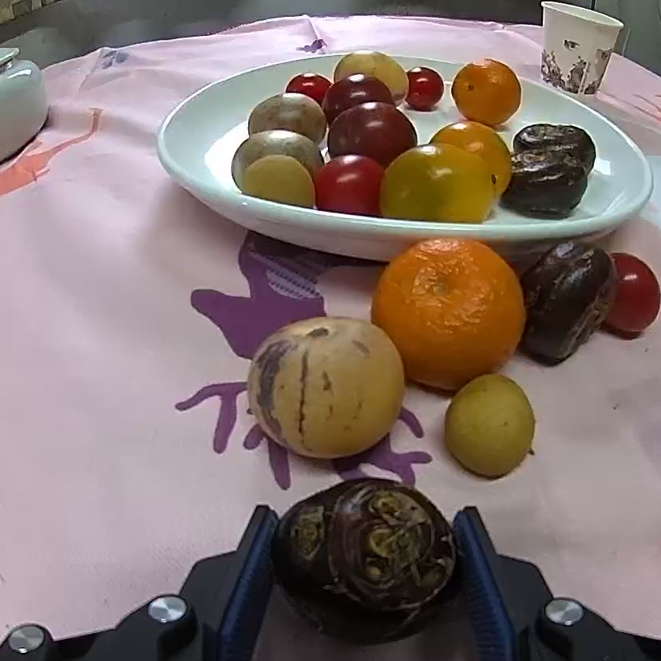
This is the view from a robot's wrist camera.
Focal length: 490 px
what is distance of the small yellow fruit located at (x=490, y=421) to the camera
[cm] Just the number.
12.5

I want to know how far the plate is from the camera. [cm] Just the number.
22.5

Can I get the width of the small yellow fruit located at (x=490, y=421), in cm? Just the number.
2.6

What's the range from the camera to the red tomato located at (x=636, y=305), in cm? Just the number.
16.2

